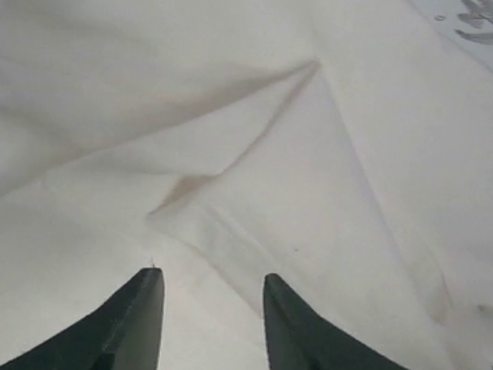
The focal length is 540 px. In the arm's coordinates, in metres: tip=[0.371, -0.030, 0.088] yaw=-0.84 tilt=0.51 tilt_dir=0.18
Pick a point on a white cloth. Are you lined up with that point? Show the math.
White cloth: pixel (219, 109)
Going straight down, the gripper lands at: (160, 188)
Offset right in the picture ≈ 0.023 m
Offset up in the picture ≈ 0.030 m
Picture right, in the arm's axes = (cos(yaw), sin(yaw)) = (cos(-0.84), sin(-0.84)) = (0.667, -0.745)
Picture up, in the arm's axes = (-sin(yaw), cos(yaw)) = (0.745, 0.667)
Move = offset right · picture right + offset up · picture up = 0.023 · (0.667, -0.745) + 0.030 · (0.745, 0.667) = (0.038, 0.003) m
Target = tip + move = (0.371, -0.030) + (0.038, 0.003) = (0.409, -0.027) m
Distance to move = √(0.038² + 0.003²) = 0.038 m
Lined up (within 0.02 m)? 0.038 ≥ 0.02, so no
